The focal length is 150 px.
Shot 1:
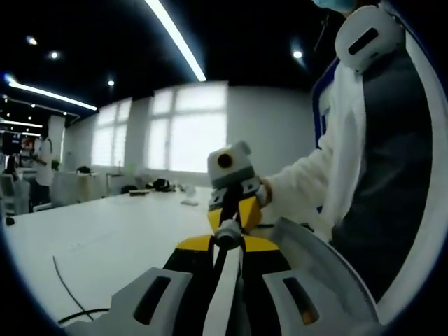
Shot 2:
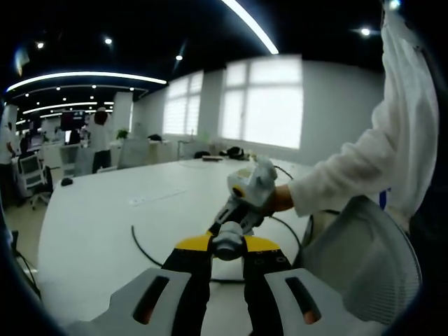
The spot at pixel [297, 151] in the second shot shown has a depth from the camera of 2.26m.
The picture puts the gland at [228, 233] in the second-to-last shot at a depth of 0.11m.
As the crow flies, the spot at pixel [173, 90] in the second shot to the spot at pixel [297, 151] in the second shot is 3.59m.
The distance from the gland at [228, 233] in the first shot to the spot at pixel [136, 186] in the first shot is 1.91m.
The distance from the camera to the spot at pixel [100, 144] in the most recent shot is 1.77m.
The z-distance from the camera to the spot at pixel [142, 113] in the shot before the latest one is 2.65m.
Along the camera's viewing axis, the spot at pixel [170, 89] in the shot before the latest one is 2.60m out.
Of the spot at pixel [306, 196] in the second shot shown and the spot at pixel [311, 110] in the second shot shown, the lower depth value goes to the spot at pixel [306, 196] in the second shot shown.
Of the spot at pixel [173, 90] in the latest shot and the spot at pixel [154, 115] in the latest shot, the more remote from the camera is the spot at pixel [154, 115] in the latest shot.
